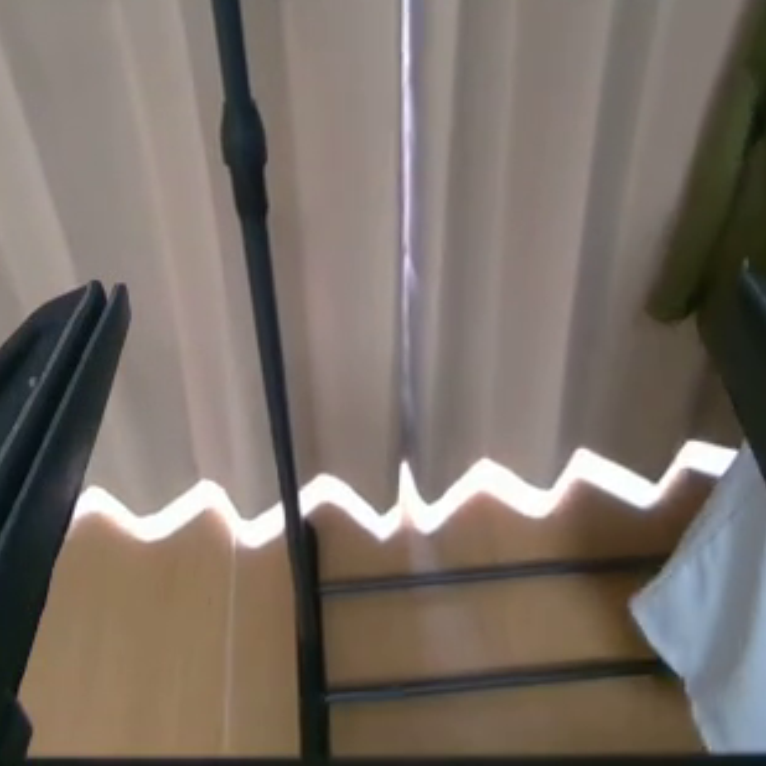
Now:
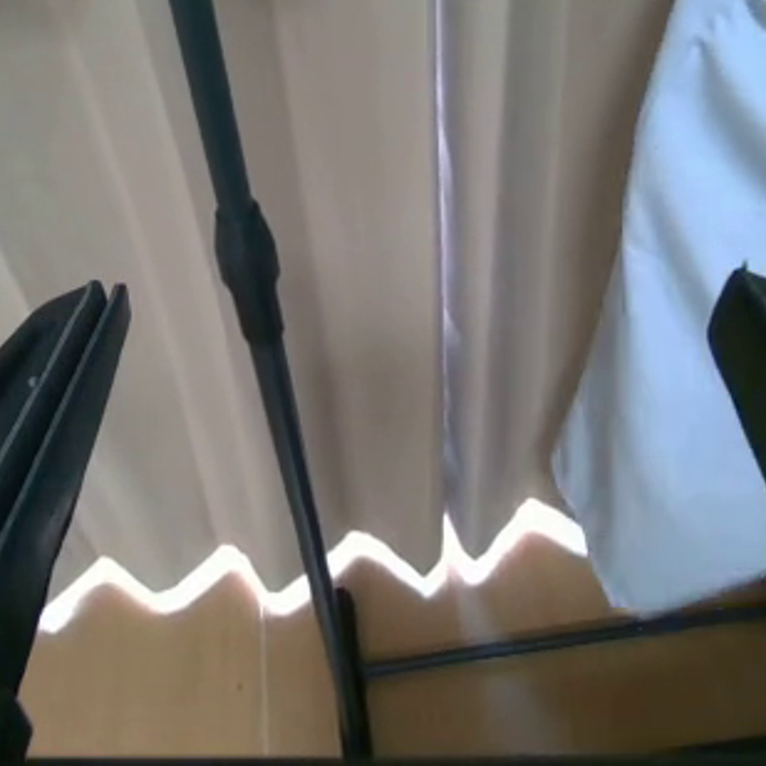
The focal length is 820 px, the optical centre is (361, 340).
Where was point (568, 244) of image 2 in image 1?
[512, 203]
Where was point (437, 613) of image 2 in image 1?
[390, 547]
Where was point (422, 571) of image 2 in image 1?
[380, 511]
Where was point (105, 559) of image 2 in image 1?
[96, 488]
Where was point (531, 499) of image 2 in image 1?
[484, 459]
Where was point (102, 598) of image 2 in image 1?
[91, 525]
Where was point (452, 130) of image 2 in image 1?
[415, 91]
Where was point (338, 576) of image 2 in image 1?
[306, 515]
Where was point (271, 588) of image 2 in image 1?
[244, 517]
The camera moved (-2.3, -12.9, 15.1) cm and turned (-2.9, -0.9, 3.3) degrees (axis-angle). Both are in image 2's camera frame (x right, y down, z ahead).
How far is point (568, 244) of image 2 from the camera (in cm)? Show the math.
In image 1: (512, 203)
Lens distortion: small
Without the rotation = (512, 203) rotated by (2.9, 0.9, -3.3) degrees = (517, 150)
Disparity in y = 150 - 244 = -94 px
Pixels from centre = 150 - 340 = -190 px
Depth = (focal length * move down - pixels from centre * move ahead) / disparity = (820 * (-12.9) - (-190) * 15.1) / (-94) = (-10578 - (-2869)) / (-94) = -7709 / (-94) = 82.0 cm
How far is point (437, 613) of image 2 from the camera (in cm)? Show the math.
In image 1: (390, 547)
Lens distortion: small
Without the rotation = (390, 547) rotated by (2.9, 0.9, -3.3) degrees = (413, 501)
Disparity in y = 501 - 613 = -112 px
Pixels from centre = 501 - 340 = 161 px
Depth = (focal length * move down - pixels from centre * move ahead) / disparity = (820 * (-12.9) - 161 * 15.1) / (-112) = (-10578 - 2431.1) / (-112) = -13009.1 / (-112) = 116.2 cm
